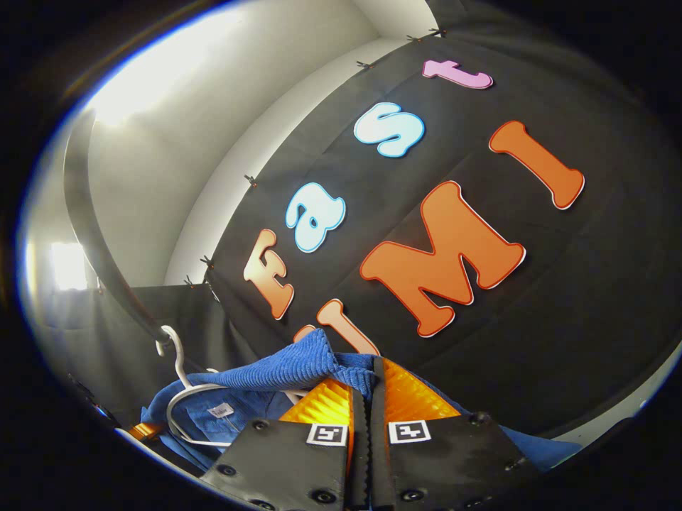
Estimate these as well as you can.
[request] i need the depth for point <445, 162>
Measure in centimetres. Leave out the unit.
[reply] 53.6
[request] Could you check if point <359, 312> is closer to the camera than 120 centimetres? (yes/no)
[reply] Yes.
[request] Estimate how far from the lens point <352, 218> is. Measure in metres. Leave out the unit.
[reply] 0.696
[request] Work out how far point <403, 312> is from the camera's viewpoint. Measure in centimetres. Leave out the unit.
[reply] 60.5
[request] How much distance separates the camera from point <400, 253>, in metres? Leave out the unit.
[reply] 0.609
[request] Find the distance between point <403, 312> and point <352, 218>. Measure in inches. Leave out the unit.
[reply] 14.0
